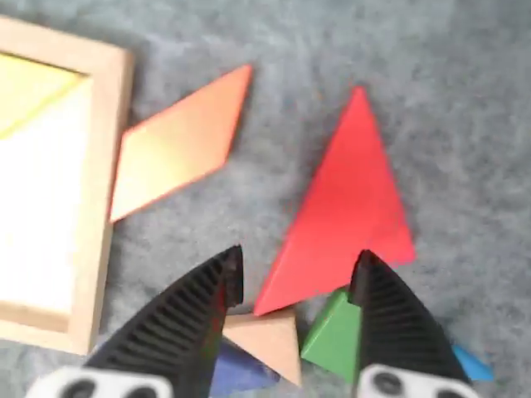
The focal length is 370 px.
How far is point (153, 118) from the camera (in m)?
0.13
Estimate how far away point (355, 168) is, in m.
0.13
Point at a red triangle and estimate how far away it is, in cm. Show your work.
Pixel: (343, 215)
Endpoints: (305, 199), (413, 248)
Apparent size = sqrt((413 - 305)^2 + (248 - 199)^2) = 119 px
True size ≈ 4.7 cm
Distance = focal length * true size / apparent size = 370 * 4.7 / 119 = 14.6 cm
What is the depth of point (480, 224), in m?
0.15
